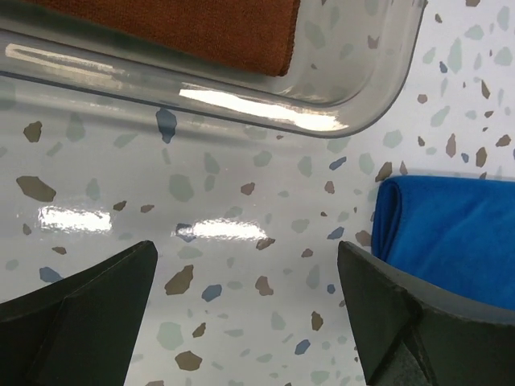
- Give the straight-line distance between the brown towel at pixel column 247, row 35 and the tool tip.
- around 0.118m
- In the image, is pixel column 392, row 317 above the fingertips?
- no
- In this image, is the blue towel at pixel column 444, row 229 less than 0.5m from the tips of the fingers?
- yes
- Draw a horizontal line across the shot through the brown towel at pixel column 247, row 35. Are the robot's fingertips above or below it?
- below
